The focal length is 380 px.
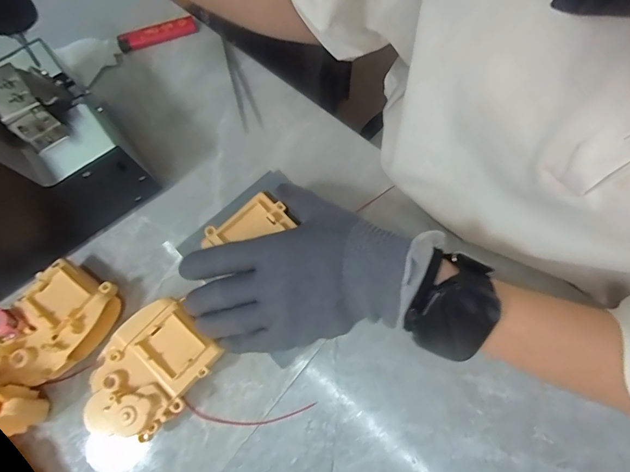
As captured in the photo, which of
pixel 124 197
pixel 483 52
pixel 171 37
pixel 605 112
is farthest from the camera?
pixel 171 37

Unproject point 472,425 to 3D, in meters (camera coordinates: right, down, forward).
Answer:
(0.124, 0.149, 0.288)

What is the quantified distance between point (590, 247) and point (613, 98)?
0.098 meters

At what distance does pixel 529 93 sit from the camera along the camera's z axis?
20.0 cm

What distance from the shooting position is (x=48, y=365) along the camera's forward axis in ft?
0.952

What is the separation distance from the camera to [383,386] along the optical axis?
0.981 ft

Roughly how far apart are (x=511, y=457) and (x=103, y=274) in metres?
0.366

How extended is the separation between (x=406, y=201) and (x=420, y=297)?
0.145m

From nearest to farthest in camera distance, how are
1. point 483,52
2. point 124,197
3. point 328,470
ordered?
point 483,52, point 328,470, point 124,197

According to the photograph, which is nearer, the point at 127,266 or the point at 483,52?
the point at 483,52

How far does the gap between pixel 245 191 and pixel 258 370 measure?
156 millimetres

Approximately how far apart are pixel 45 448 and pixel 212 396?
0.427 feet

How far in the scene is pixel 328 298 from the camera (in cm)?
23.3

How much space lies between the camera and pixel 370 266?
0.231m

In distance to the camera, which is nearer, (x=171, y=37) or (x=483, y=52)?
(x=483, y=52)

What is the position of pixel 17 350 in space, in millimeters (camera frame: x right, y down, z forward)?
(-219, 85, 290)

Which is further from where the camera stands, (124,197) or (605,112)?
(124,197)

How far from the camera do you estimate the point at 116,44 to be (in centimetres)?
39.9

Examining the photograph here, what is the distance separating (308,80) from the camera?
69.5 cm

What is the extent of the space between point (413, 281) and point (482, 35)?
0.145 m

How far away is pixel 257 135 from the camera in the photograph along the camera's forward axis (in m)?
0.370

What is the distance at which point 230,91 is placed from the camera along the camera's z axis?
38.3cm

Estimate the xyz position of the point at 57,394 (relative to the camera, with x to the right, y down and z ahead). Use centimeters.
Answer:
(-20.5, 12.7, 31.2)
